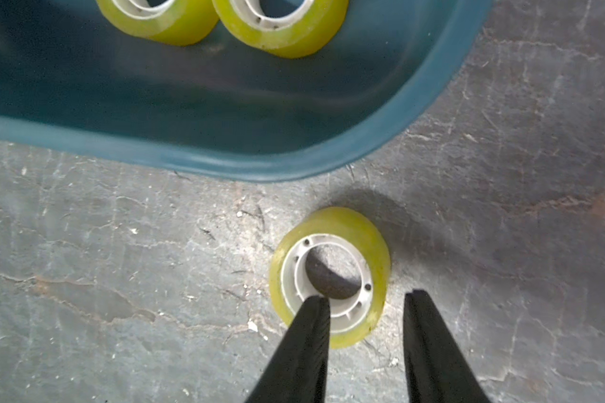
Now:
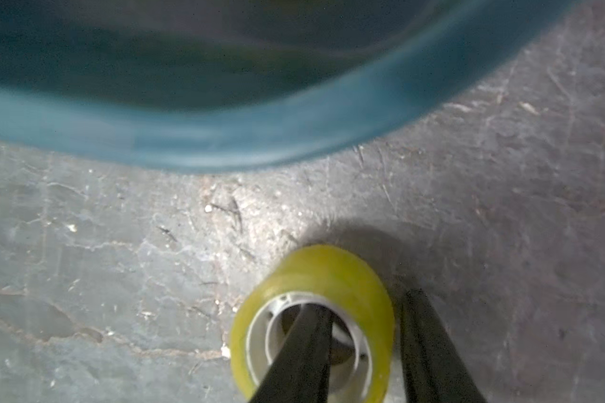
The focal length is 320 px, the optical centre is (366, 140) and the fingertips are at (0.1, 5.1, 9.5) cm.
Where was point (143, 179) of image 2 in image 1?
[190, 193]
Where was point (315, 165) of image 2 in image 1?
[319, 180]
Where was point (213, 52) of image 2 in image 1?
[244, 101]
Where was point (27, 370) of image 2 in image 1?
[93, 345]
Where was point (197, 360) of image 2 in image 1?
[229, 332]
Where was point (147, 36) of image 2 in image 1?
[197, 88]
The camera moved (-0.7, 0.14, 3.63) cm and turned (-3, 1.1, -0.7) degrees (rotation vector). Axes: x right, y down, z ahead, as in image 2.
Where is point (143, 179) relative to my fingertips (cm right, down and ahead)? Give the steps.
In image 1: (190, 193)
Lens distortion: small
Corrected for the turn = (190, 193) rotated by (3, -1.1, 0.7) degrees = (183, 174)
Disparity in x = 183 − 143 = 40 px
Pixels from centre = 183 − 366 = -183 px
Depth = (focal length × move right − pixels from centre × move ahead) ÷ disparity = (320 × (-0.7) − (-183) × 3.63) ÷ 40 = (-224 − (-664.29)) ÷ 40 = 440.29 ÷ 40 = 11.0 cm
Right of the camera = (x − centre x) × depth ÷ focal length = (143 − 366) × 11.0 ÷ 320 = -7.7 cm
Down from the camera = (y − centre y) × depth ÷ focal length = (179 − 140) × 11.0 ÷ 320 = 1.3 cm
Offset = (right, down, depth) − fingertips = (-7.7, 1.3, 11.0) − (0.1, 5.1, 9.5) = (-7.8, -3.8, 1.5) cm
Between the fingers? no
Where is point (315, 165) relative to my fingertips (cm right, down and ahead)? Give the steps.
In image 1: (319, 180)
Lens distortion: small
Corrected for the turn = (319, 180) rotated by (3, -1.1, 0.7) degrees = (313, 163)
Disparity in x = 313 − 315 = -2 px, too small to triangulate
Depth by eye ≈ 10.0 cm
Right of the camera = (x − centre x) × depth ÷ focal length = (315 − 366) × 10.0 ÷ 320 = -1.6 cm
Down from the camera = (y − centre y) × depth ÷ focal length = (165 − 140) × 10.0 ÷ 320 = 0.8 cm
Offset = (right, down, depth) − fingertips = (-1.6, 0.8, 10.0) − (0.1, 5.1, 9.5) = (-1.7, -4.3, 0.5) cm
Between the fingers? no
